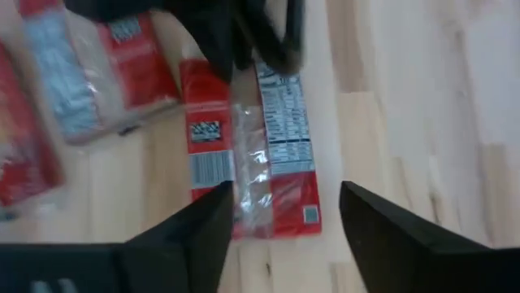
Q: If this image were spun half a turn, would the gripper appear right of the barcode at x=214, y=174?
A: no
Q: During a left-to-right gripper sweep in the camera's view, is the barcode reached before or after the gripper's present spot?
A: before
